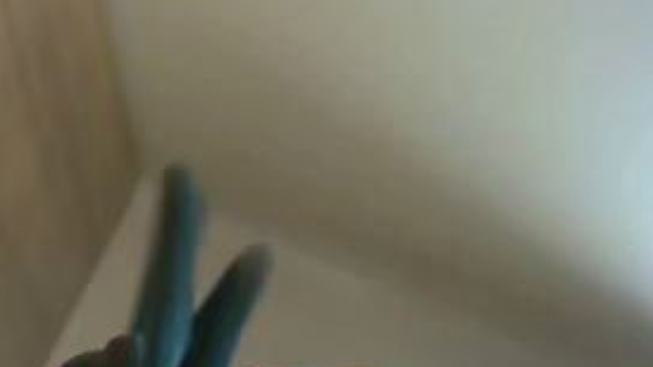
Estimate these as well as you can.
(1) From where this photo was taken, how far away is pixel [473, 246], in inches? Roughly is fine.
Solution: Depth: 34in.
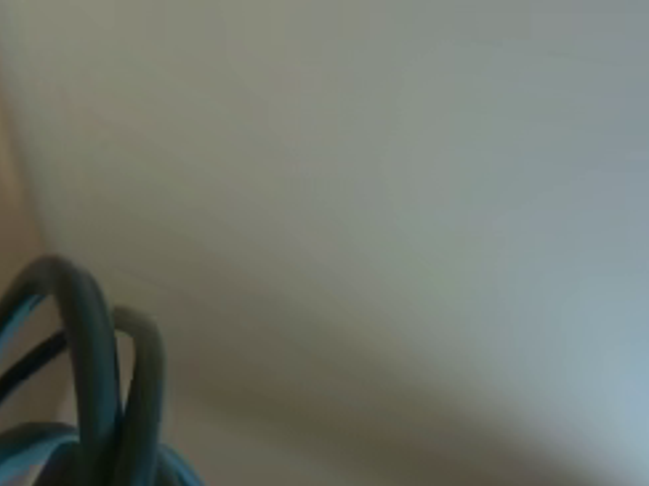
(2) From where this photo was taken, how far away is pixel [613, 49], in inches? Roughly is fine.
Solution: Depth: 19in.
